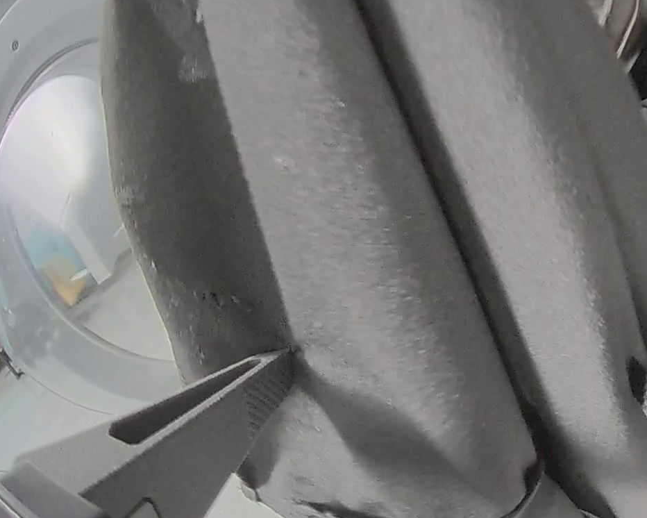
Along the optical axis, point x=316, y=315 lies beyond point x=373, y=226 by 2.1 centimetres.
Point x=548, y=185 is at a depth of 6.1 centimetres.
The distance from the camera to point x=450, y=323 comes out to 7.7 centimetres.
